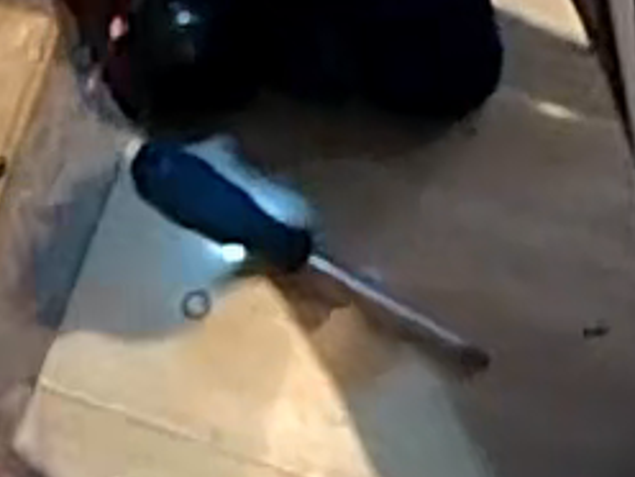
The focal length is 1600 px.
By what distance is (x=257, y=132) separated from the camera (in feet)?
2.63

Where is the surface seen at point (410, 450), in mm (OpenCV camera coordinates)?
(46, 103, 791)

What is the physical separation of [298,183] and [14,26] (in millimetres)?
170

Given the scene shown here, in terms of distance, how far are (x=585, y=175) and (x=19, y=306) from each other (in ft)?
0.98

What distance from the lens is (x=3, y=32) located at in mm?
827

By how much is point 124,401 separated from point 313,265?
4.57 inches

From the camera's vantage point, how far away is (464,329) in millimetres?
810

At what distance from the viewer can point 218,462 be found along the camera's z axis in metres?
0.79

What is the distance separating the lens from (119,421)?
2.593 ft

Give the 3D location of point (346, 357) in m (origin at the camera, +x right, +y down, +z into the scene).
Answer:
(0.015, 0.059, 0.802)

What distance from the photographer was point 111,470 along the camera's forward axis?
78.5cm

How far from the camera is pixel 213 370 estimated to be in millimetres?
800

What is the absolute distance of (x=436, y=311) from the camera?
81.1 cm

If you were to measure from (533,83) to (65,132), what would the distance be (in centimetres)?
24.6

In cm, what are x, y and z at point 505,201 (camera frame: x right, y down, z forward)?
(9.7, -1.9, 82.7)

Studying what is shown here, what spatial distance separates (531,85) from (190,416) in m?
0.24

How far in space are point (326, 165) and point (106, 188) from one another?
4.56 inches

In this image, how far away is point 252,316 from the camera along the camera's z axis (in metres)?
0.81
